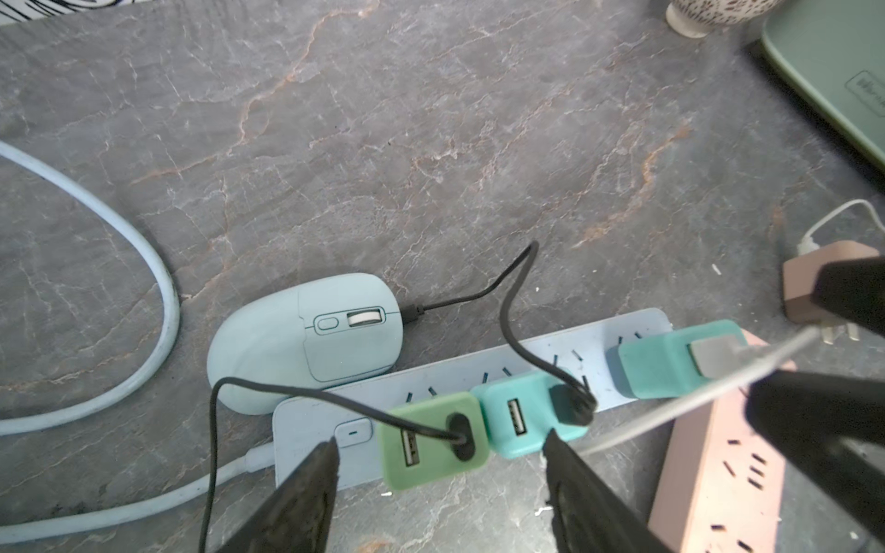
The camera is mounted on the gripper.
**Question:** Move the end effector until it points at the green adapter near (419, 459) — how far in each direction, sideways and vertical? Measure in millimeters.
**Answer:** left: 7 mm, down: 18 mm

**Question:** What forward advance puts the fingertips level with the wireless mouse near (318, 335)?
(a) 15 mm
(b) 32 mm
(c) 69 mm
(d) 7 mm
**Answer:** (c) 69 mm

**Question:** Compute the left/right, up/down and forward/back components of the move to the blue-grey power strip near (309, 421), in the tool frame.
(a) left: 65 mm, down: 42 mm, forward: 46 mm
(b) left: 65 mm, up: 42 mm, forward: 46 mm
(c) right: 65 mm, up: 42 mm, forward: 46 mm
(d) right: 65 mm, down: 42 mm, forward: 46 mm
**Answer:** (a) left: 65 mm, down: 42 mm, forward: 46 mm

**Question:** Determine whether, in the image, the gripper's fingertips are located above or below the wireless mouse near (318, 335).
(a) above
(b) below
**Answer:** (b) below

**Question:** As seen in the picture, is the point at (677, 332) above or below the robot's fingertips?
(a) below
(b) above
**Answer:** (b) above

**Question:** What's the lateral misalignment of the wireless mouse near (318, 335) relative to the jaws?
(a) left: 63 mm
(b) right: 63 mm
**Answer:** (a) left: 63 mm

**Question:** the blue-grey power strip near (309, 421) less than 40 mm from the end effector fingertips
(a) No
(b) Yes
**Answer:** (a) No

